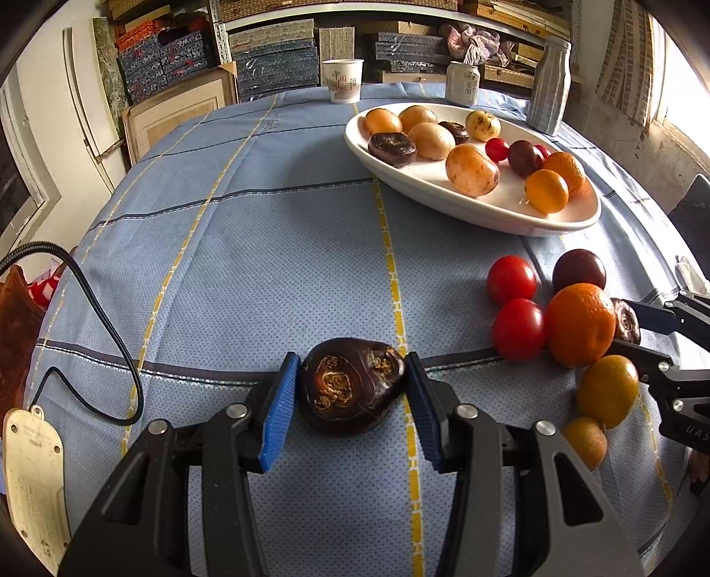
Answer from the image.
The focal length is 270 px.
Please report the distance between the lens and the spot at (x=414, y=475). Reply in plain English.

Around 9.4cm.

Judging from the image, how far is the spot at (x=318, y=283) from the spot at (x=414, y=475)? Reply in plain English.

It's about 11.5cm.

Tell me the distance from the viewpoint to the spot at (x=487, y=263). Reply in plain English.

It's roughly 16.3cm from the lens.

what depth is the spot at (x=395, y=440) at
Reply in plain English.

About 10.5cm.

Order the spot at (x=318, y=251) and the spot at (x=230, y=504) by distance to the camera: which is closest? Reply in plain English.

Looks like the spot at (x=230, y=504).

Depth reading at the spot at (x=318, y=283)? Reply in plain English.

Its depth is about 15.9cm.

